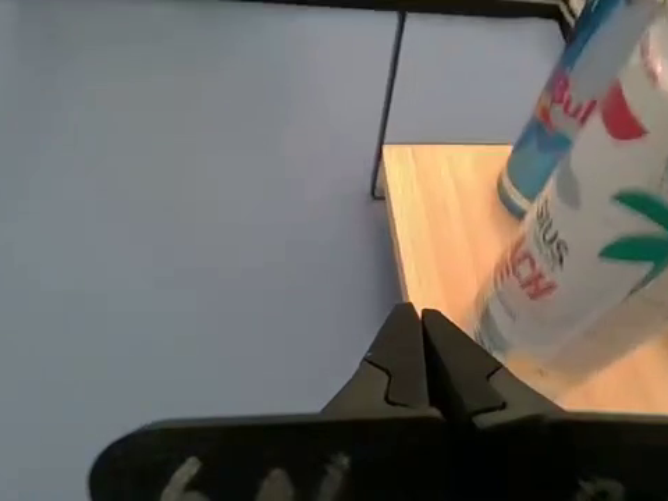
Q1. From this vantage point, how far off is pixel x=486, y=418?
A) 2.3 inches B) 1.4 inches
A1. A) 2.3 inches

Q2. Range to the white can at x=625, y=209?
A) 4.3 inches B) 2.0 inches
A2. A) 4.3 inches

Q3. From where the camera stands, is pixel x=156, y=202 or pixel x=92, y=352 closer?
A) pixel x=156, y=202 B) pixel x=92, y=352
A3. B) pixel x=92, y=352

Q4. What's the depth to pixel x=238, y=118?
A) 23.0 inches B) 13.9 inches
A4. B) 13.9 inches

